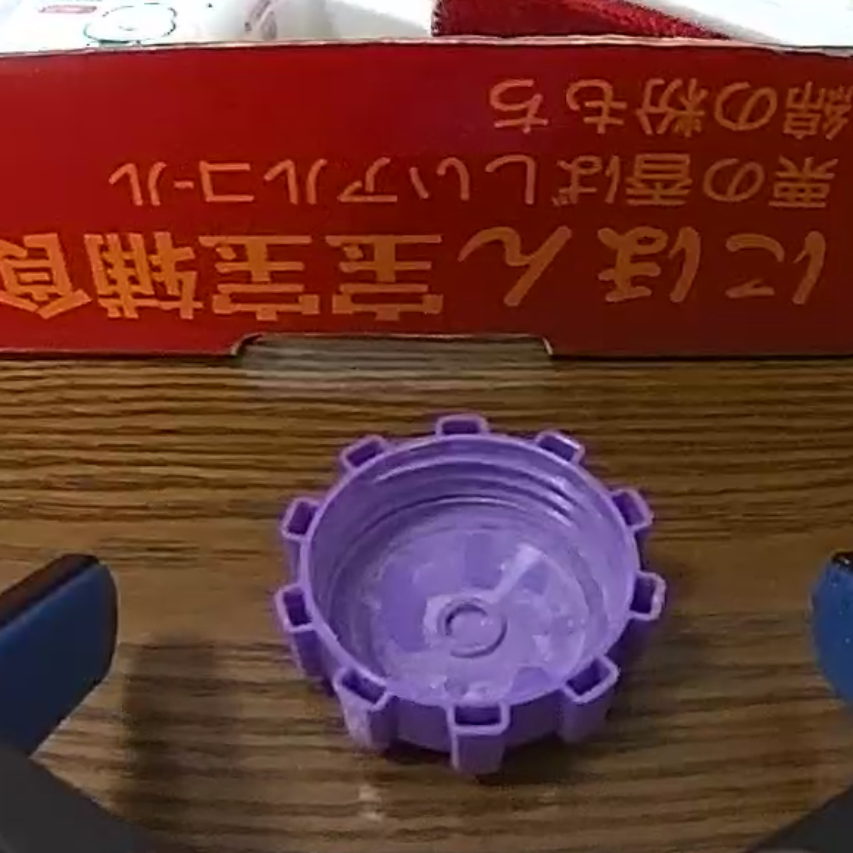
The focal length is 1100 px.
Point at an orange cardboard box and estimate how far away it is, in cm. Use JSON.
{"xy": [591, 197], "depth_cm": 18.2}
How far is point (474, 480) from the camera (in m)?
0.170
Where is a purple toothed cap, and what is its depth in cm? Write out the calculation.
Pixel: (469, 596)
Endpoints: (288, 643), (638, 547)
Size in the image = sqrt((638 - 288)^2 + (643 - 547)^2) = 363 px
Real size ≈ 5.1 cm
Depth = focal length * real size / size in the image = 1100 * 5.1 / 363 = 15.5 cm
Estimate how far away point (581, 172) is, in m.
0.178
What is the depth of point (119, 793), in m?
0.143
